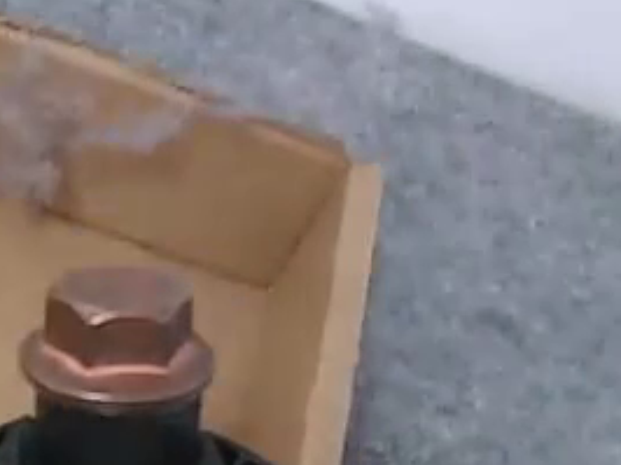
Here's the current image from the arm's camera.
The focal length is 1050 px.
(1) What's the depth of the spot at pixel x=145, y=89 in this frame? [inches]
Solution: Roughly 8.3 in.
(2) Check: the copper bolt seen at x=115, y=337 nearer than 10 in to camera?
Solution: yes
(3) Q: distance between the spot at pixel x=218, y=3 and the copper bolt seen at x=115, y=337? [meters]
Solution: 0.223 m
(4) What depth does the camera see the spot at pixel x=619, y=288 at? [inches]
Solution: Looks like 11.0 in.
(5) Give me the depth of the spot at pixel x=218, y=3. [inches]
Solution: The depth is 12.6 in.
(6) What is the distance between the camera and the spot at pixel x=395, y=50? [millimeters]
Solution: Somewhere near 329 mm.
